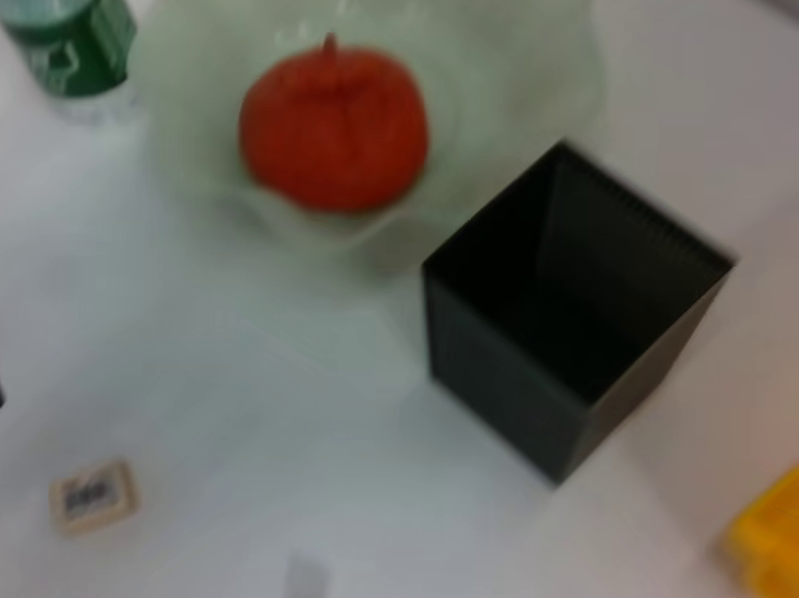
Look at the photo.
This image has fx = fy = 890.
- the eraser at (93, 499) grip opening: 2.3 centimeters
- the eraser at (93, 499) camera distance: 37.2 centimeters
